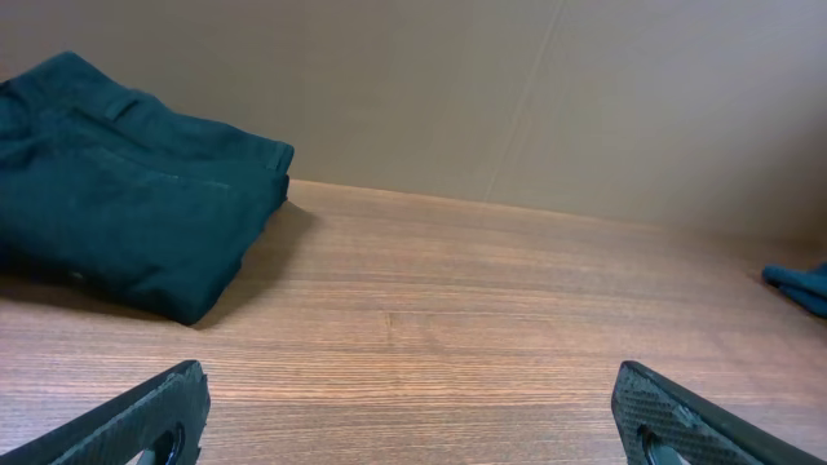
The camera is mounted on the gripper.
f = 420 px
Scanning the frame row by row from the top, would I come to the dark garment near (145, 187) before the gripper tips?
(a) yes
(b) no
a
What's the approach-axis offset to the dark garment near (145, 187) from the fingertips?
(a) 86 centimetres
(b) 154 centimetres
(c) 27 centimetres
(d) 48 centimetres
c
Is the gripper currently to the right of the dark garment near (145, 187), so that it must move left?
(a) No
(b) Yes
b
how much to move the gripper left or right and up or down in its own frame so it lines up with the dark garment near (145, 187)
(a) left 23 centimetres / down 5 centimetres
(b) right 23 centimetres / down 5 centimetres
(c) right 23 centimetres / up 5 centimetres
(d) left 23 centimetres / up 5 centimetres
a
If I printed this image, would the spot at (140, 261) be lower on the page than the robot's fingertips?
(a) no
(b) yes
a
